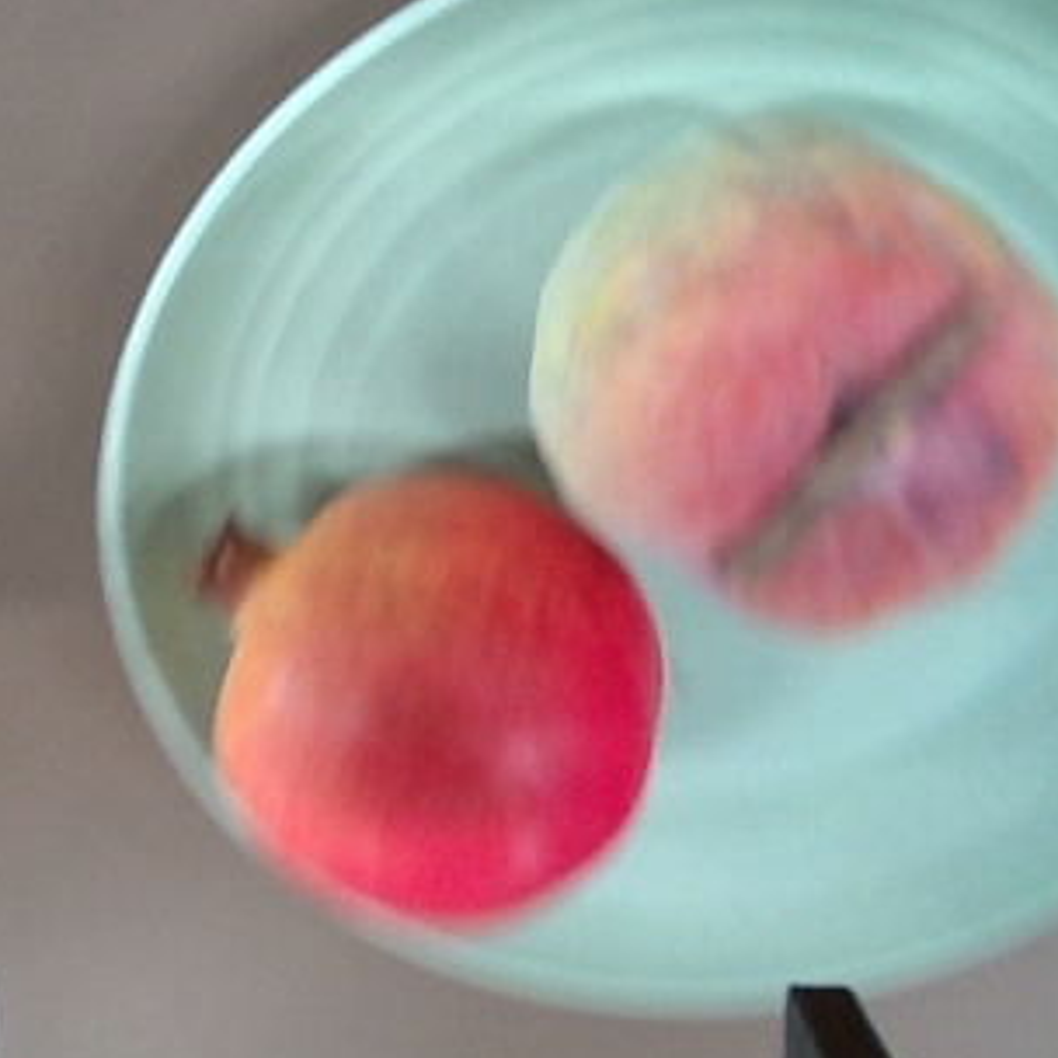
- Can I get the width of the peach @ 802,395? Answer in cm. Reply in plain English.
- Around 7.7 centimeters across.
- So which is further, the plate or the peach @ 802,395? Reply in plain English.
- I think the plate.
